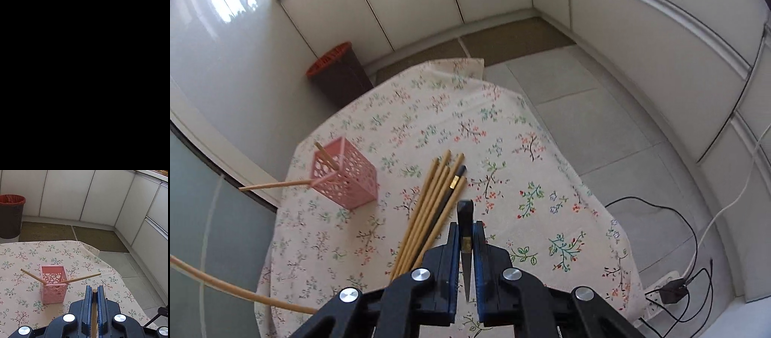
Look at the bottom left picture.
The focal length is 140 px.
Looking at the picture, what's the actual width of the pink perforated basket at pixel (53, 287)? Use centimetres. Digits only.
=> 7.4
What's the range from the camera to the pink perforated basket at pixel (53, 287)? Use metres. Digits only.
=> 0.362
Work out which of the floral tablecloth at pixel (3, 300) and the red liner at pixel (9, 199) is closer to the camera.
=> floral tablecloth
